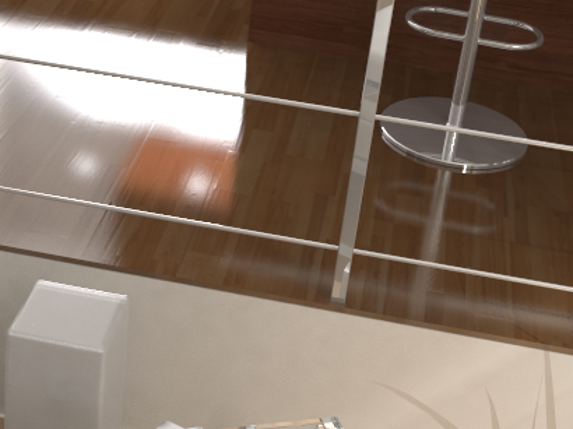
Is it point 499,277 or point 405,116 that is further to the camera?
point 405,116

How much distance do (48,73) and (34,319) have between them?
115 cm

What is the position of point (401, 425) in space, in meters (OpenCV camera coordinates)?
(0.24, 0.44, 2.62)

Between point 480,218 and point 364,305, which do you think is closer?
point 364,305

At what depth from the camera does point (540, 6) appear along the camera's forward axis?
3.45m

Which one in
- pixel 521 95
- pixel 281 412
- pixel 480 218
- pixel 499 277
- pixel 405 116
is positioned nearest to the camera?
pixel 499 277

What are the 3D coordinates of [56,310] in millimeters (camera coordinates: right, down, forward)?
(-437, 182, 2323)

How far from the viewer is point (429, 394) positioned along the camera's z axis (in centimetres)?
257

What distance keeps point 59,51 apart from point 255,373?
4.15ft

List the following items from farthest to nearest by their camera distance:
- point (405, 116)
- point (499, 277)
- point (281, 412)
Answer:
1. point (405, 116)
2. point (281, 412)
3. point (499, 277)

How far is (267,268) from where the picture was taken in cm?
258

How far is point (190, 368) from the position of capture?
2628 mm

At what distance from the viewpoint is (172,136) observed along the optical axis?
9.99 ft

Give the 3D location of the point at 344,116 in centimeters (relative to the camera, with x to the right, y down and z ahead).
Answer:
(15, -26, 325)

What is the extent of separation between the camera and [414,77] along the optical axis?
139 inches

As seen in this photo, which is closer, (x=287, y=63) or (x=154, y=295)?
(x=154, y=295)

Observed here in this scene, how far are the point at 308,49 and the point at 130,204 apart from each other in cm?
107

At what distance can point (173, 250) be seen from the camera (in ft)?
8.53

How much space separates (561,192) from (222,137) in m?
0.84

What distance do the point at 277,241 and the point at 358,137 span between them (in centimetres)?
44

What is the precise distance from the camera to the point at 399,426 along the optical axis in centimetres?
263

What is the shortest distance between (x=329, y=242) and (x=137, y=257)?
0.43m

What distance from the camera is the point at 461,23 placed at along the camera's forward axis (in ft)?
11.5
